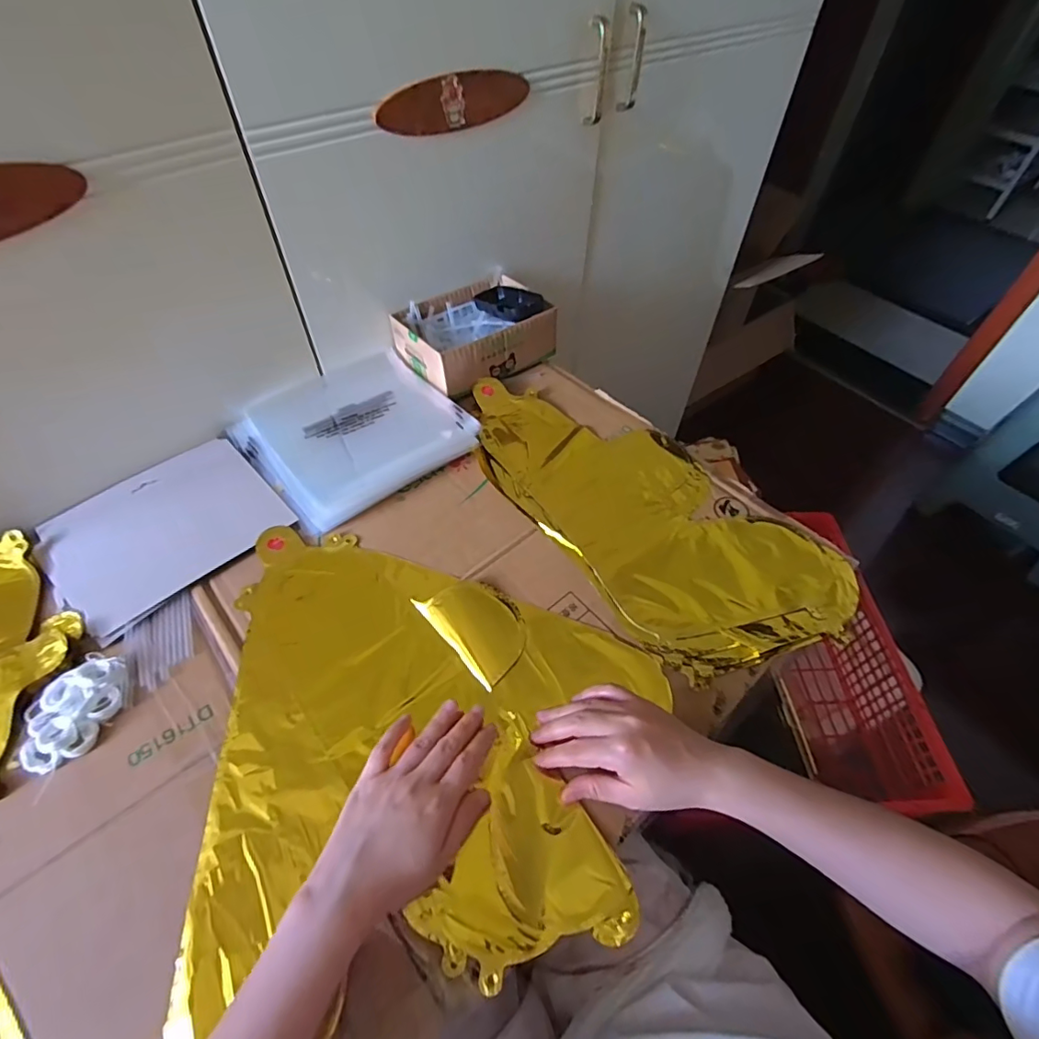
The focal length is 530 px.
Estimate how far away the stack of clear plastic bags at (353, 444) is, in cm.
61.8
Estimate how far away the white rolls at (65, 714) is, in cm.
42.6
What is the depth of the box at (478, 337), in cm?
70.9
